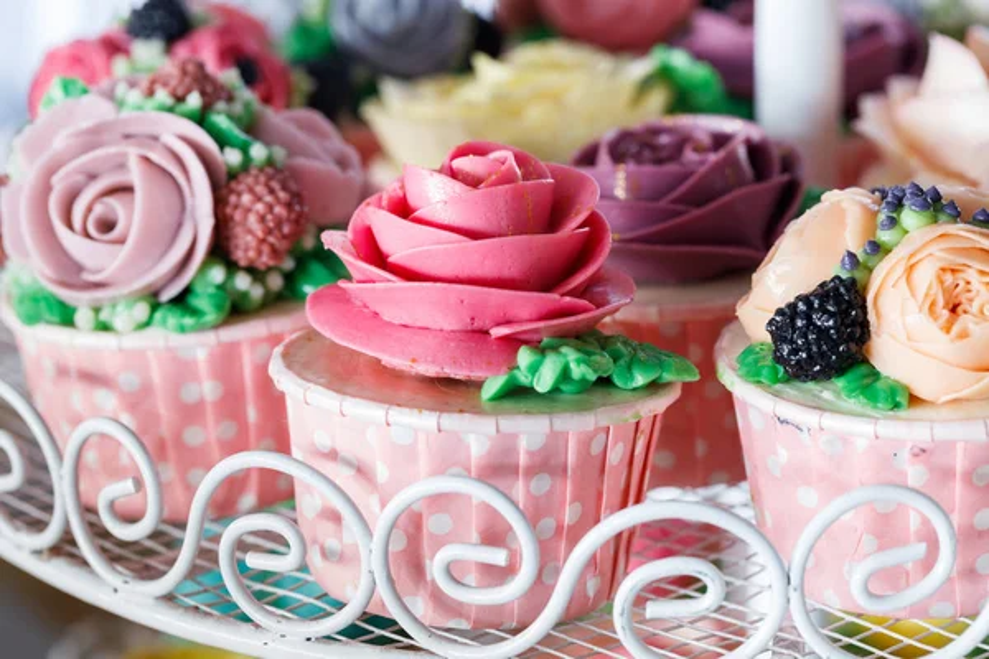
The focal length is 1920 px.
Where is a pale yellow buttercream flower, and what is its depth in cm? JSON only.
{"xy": [518, 102], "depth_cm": 43.8}
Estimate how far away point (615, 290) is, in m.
0.31
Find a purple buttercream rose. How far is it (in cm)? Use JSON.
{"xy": [693, 195], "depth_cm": 35.3}
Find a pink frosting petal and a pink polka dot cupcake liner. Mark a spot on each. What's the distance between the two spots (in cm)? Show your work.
Pink frosting petal: at (459, 305), depth ≈ 29.6 cm
Pink polka dot cupcake liner: at (460, 442), depth ≈ 29.3 cm
Offset across the image ≈ 2.1 cm
Depth offset = 29.6 - 29.3 = 0.3 cm
Total distance = √(offset across the image² + depth offset²) = √(2.1² + 0.3²) = 2.1 cm
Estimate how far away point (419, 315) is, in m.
0.30
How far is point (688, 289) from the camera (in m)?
0.36
